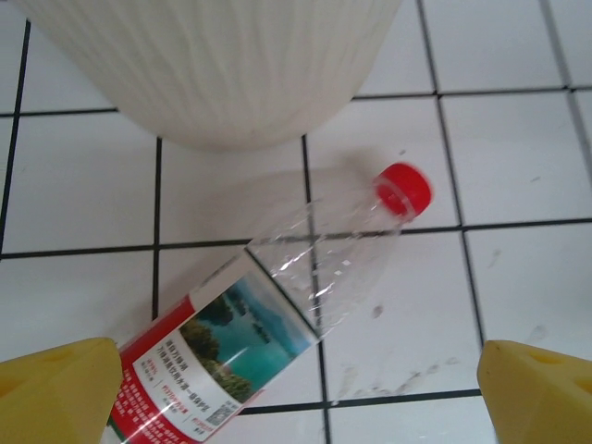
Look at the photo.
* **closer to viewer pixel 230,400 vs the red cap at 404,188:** pixel 230,400
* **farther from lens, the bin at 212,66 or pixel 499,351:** the bin at 212,66
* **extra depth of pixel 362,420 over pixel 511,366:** 5.1 inches
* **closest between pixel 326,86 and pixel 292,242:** pixel 326,86
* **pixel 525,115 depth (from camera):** 10.3 inches
